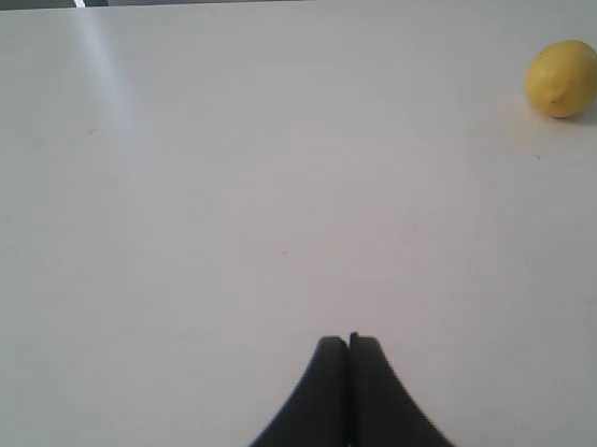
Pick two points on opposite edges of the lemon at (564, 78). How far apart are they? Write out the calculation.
Real size ≈ 5.3 cm
Edges: (564, 41), (564, 117)
Size in the image = 117 - 41 = 76 px
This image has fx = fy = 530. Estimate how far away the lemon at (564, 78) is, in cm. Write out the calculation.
Depth = focal length · real size / size in the image = 530 · 5.3 / 76 = 37.0 cm
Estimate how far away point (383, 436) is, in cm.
7.7
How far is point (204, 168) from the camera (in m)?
0.38
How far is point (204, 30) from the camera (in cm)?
58.8
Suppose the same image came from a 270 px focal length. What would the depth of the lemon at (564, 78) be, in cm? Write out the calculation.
Depth = focal length · real size / size in the image = 270 · 5.3 / 76 = 18.8 cm
